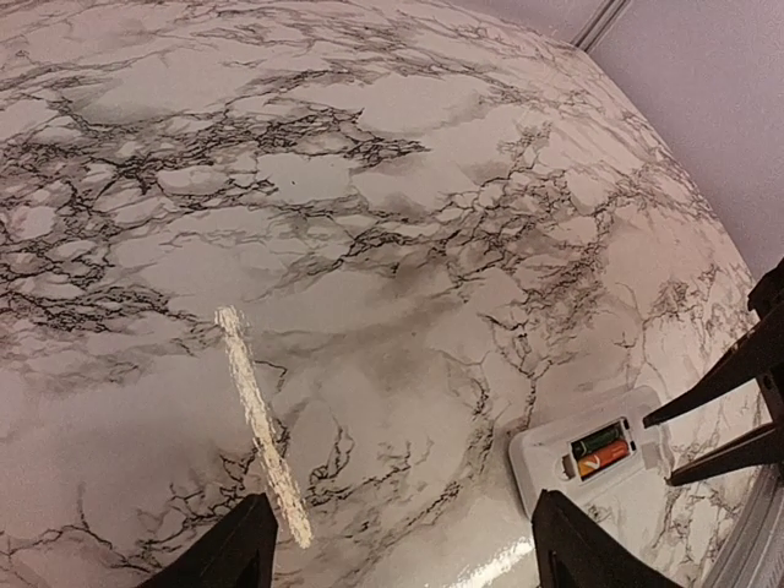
measured fingertip distance to the battery located at [594, 462] (cm): 14
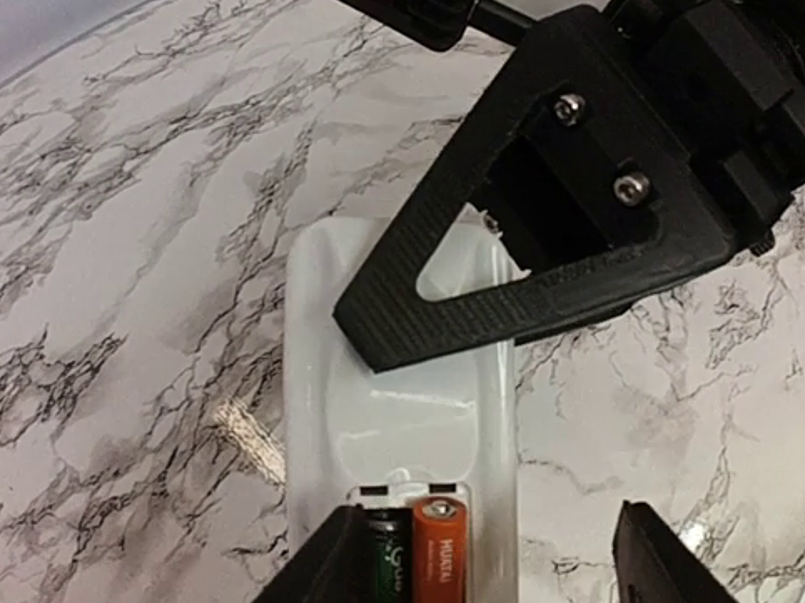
measured fingertip distance to the battery located at [440, 520] (cm): 1
